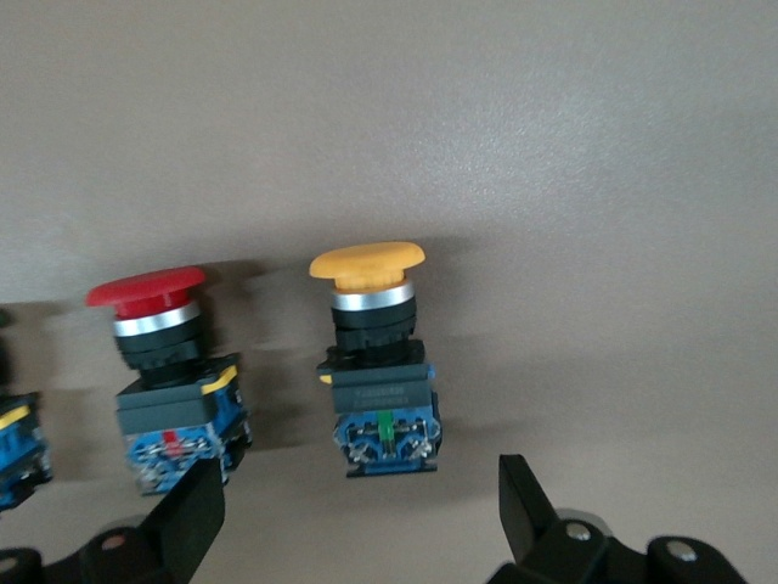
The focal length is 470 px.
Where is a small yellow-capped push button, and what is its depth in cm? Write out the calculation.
Position in the image: (373, 267)
Edge pixels: (311, 274), (422, 260)
Apparent size = sqrt((422 - 311)**2 + (274 - 260)**2) = 112 px
True size ~ 3.7 cm
Distance = focal length * true size / apparent size = 470 * 3.7 / 112 = 15.5 cm
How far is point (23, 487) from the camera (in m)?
0.19
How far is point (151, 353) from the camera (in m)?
0.16
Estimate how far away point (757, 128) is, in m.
0.17
